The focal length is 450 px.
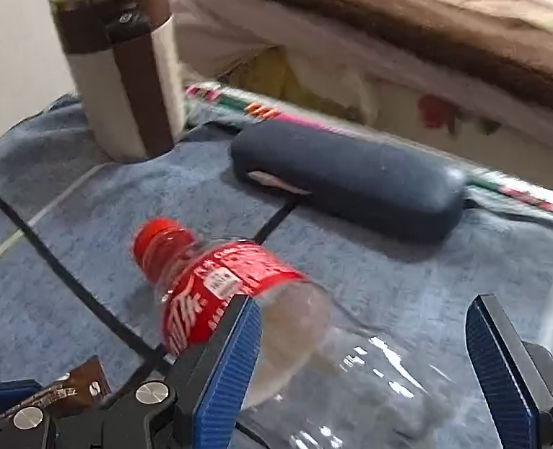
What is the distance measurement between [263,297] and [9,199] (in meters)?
0.27

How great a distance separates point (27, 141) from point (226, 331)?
0.33 meters

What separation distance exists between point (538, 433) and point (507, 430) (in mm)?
13

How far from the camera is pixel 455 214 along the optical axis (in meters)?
0.23

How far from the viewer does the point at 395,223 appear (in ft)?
0.78

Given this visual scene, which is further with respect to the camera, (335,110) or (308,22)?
(335,110)

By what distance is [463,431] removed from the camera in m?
0.16

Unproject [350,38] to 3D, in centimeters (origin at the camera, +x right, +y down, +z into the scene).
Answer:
(9.2, -24.4, 54.5)

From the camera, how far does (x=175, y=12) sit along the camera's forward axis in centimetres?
67.3

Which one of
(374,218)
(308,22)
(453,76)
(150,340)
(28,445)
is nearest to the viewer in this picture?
(28,445)

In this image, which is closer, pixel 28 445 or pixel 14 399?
pixel 28 445

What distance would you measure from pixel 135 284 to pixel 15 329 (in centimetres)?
8.6

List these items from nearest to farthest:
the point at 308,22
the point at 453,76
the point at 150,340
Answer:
the point at 150,340
the point at 453,76
the point at 308,22

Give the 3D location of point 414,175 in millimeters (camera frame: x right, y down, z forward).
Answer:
(76, -27, 239)

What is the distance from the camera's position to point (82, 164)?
1.094 feet

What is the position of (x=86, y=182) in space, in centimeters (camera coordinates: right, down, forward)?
(-14.6, -3.0, 31.8)

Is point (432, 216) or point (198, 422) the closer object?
point (198, 422)

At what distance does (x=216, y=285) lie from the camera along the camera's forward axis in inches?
6.32

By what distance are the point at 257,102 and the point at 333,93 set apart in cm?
29.1

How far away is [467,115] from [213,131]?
345 millimetres

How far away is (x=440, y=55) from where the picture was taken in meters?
0.49

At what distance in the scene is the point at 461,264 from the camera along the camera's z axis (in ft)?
0.71

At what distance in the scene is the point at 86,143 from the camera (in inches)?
13.72
